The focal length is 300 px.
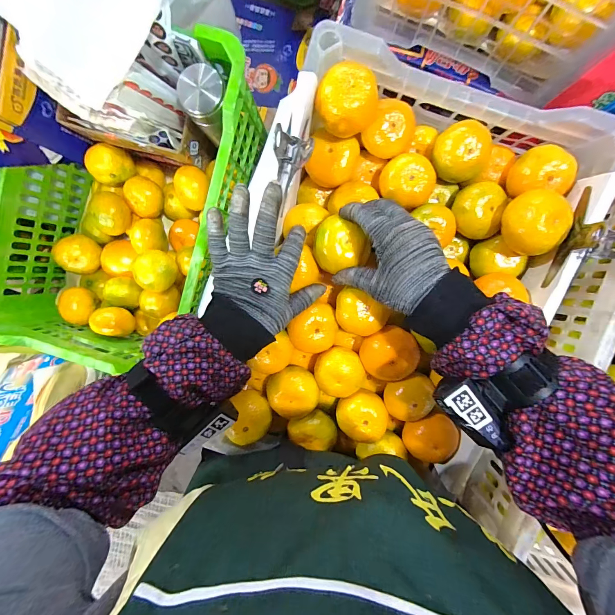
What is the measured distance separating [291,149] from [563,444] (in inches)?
13.73

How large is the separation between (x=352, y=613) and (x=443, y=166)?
414 millimetres

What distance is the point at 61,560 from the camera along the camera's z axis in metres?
0.206

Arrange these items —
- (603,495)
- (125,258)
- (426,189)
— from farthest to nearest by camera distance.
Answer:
(125,258)
(426,189)
(603,495)

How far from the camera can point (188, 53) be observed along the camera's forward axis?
0.404 meters

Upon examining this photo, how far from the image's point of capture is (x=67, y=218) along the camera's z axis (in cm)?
55.2

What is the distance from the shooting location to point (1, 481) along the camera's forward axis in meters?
0.226

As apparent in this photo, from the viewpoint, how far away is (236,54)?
369mm

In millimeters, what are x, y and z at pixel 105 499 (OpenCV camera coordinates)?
(-167, 158, 251)

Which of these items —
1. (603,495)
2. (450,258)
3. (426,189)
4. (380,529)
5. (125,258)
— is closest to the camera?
(380,529)

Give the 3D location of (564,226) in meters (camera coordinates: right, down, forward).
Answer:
(0.279, -0.088, 0.330)

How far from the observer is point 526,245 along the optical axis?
1.140ft

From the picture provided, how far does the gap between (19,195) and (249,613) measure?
1.940 ft

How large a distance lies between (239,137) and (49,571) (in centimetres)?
49.9

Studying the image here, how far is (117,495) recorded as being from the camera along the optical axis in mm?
262

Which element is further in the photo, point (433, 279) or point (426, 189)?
point (426, 189)

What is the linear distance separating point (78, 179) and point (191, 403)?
0.513 metres

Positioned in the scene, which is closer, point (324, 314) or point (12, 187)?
point (324, 314)

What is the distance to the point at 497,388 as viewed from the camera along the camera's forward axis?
0.266m

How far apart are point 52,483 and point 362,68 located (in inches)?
18.48

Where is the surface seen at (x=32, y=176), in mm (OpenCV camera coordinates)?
(-418, -199, 461)

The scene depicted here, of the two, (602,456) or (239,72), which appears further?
(239,72)

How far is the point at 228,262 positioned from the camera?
328 millimetres
